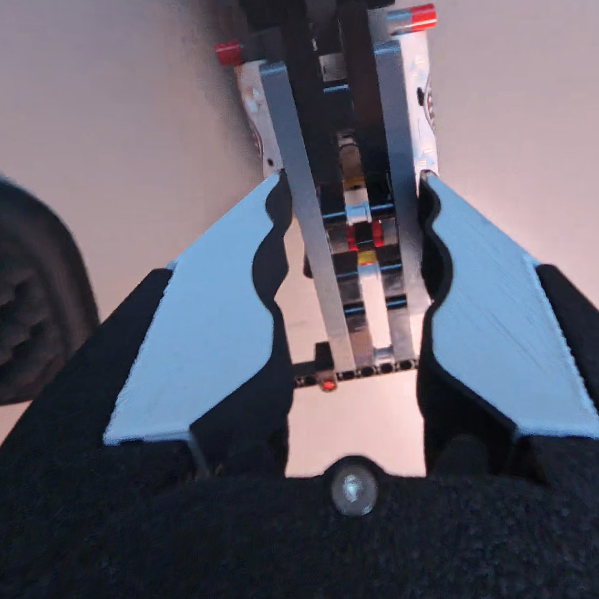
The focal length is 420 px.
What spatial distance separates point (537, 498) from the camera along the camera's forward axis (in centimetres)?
5.3

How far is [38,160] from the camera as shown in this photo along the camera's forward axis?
199 millimetres

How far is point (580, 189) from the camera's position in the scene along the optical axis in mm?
200

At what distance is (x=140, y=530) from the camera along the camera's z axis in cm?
5.7

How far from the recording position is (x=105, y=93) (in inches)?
7.11

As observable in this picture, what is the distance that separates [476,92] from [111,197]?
0.180m

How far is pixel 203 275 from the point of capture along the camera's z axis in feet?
0.312

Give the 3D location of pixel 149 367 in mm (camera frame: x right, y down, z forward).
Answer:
(-24, 9, 79)

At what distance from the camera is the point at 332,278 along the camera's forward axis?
0.487ft

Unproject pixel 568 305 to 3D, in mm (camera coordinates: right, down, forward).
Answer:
(54, 0, 78)

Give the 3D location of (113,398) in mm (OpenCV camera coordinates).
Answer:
(-28, 13, 75)

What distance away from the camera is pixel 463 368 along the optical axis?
0.071m

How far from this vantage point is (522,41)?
159mm
